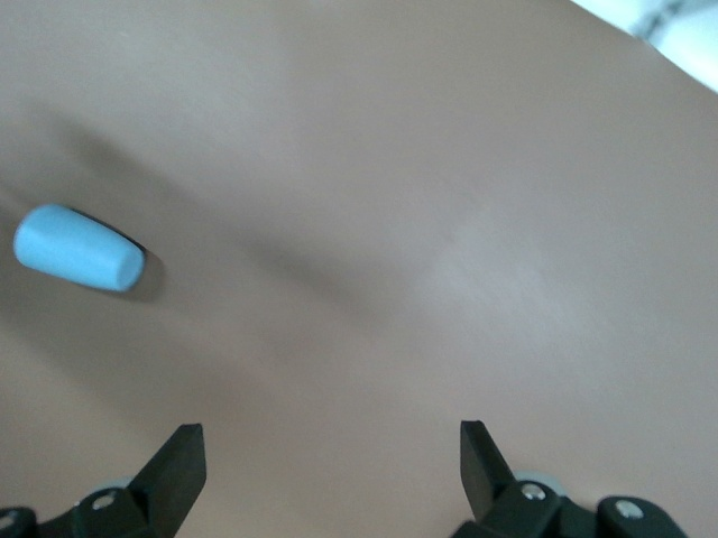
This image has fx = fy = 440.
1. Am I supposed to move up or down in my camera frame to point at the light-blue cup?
up
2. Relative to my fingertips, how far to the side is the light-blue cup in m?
0.307 left
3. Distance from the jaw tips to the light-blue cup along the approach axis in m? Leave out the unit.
0.306
